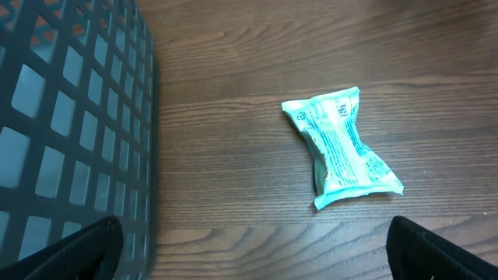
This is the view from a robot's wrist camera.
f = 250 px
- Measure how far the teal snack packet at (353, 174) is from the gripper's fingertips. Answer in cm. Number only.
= 17.0
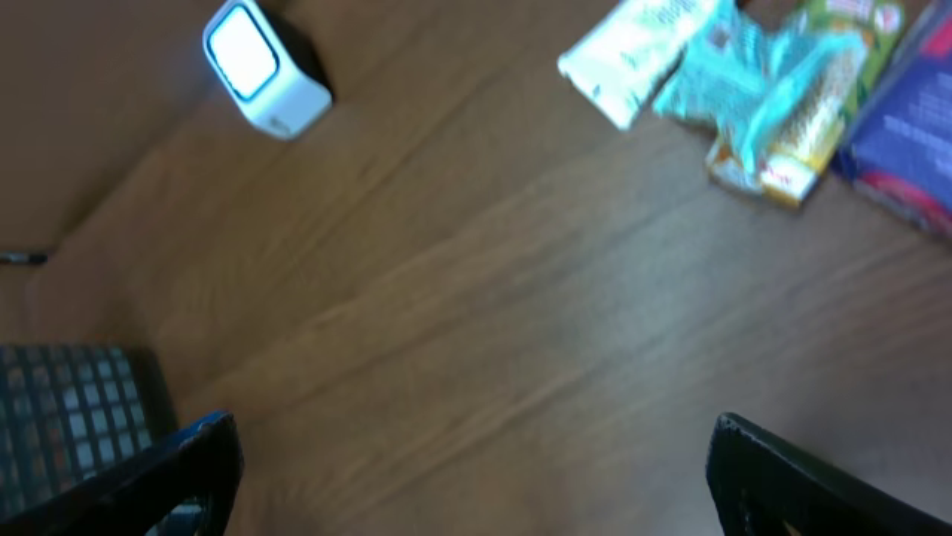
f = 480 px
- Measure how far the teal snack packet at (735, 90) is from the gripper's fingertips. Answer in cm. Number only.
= 31.6
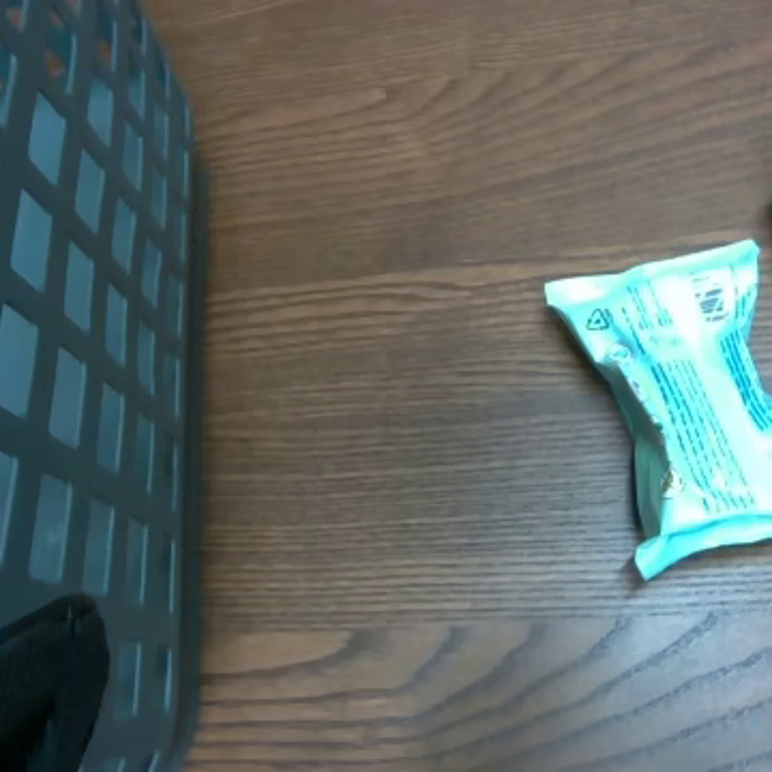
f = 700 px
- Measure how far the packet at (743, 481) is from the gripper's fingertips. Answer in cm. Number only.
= 17.0
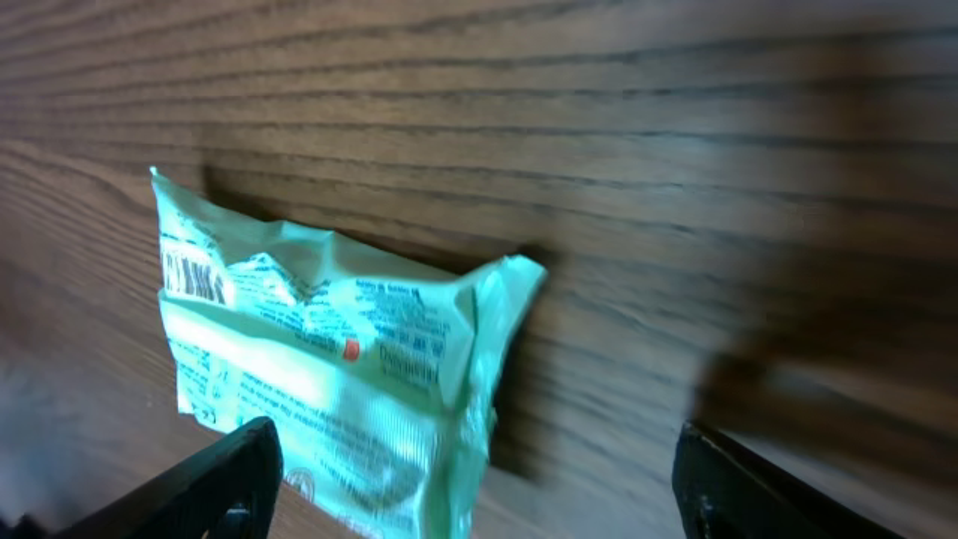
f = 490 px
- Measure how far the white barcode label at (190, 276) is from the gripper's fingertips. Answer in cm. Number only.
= 9.9
